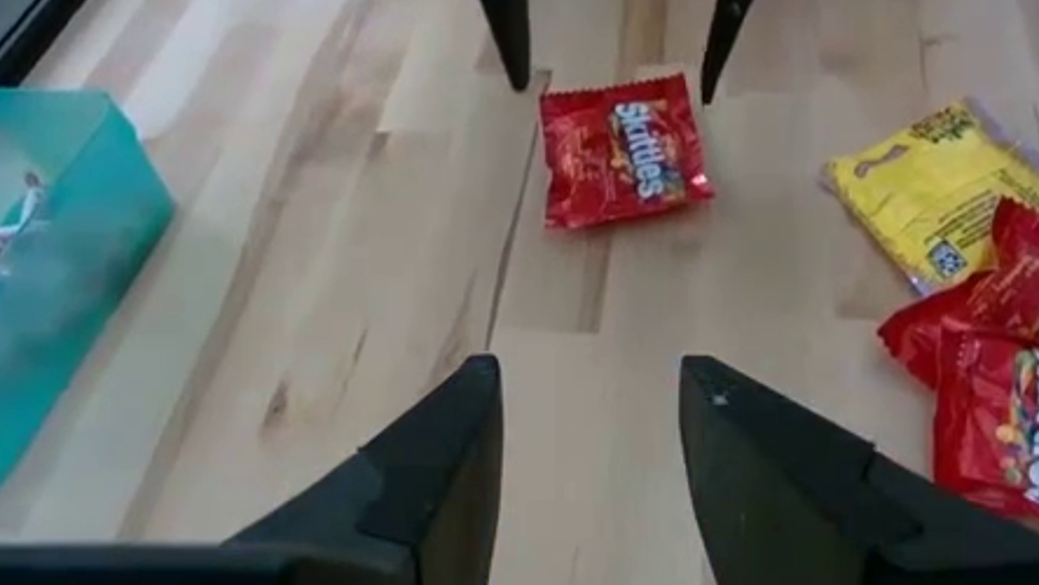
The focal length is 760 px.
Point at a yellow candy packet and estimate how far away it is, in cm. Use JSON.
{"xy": [925, 181], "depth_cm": 29.0}
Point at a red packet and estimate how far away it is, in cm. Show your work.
Pixel: (623, 153)
Endpoints: (549, 163), (698, 141)
Size in pixels = √((698 - 549)² + (163 - 141)²) = 151 px
Physical size ≈ 6.5 cm
Depth = focal length × physical size / size in pixels = 760 × 6.5 / 151 = 32.7 cm
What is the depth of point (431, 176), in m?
0.367
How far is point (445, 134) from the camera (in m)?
0.383
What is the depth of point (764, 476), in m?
0.076
